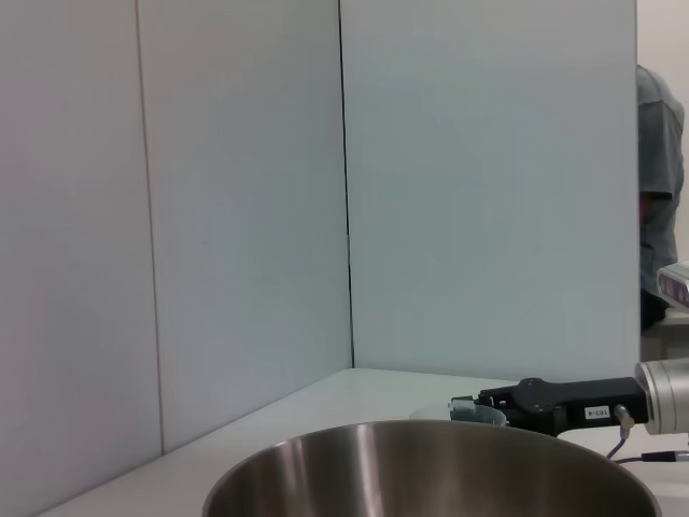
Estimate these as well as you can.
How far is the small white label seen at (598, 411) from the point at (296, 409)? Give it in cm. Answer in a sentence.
In the real scene, the small white label seen at (598, 411) and the point at (296, 409) are separated by 37 cm, point to point.
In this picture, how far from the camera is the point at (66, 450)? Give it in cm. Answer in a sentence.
The estimated depth of the point at (66, 450) from the camera is 56 cm.
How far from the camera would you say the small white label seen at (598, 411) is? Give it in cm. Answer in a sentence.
Relative to the camera, the small white label seen at (598, 411) sits at a depth of 51 cm.
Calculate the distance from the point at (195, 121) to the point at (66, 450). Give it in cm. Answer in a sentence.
A string stretched from the point at (195, 121) to the point at (66, 450) would measure 35 cm.
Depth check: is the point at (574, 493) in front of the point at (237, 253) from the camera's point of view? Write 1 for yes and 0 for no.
1
